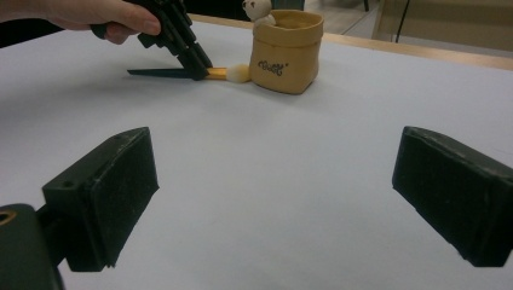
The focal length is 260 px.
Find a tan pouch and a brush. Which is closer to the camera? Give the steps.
Tan pouch: pixel (286, 52), depth ≈ 28.6 cm
Brush: pixel (182, 73), depth ≈ 36.0 cm
Depths: 28.6 < 36.0
Answer: tan pouch
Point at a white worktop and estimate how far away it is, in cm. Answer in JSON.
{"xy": [290, 169], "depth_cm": 22.3}
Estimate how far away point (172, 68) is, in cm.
39.0
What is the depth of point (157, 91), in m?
0.340
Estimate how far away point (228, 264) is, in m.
0.165
